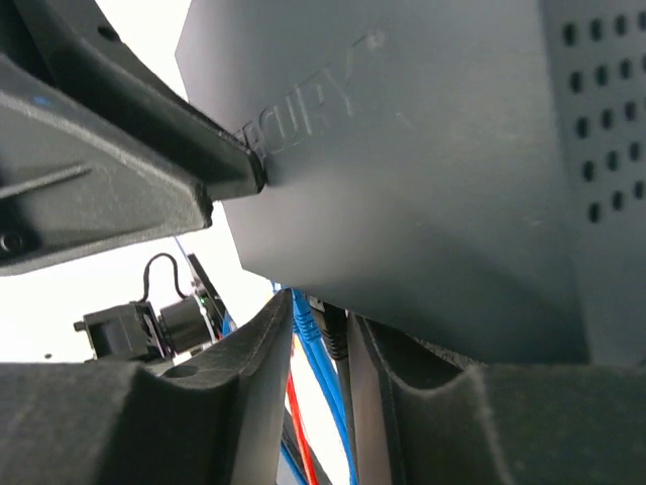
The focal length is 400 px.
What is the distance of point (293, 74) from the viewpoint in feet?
0.29

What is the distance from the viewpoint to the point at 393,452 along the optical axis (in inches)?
2.37

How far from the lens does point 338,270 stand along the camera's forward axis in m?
0.10

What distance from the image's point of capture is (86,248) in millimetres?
114

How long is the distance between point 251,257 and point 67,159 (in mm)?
75

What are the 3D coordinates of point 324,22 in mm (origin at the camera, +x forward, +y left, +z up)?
(74, 0, 42)

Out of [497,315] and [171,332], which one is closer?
[497,315]

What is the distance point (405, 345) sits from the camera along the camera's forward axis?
0.09m

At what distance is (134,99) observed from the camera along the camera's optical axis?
0.12 metres

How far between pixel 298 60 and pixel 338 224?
1.48 inches

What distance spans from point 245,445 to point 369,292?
0.146 feet

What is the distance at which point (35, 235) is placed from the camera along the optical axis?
0.12 meters

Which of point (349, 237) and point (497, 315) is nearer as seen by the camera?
point (497, 315)

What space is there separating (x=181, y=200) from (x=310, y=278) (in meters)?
0.04

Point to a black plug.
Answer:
(331, 334)

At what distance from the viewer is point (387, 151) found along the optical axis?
0.07 metres

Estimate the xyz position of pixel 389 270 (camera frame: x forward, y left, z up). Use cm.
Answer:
(8.4, -1.4, -0.5)
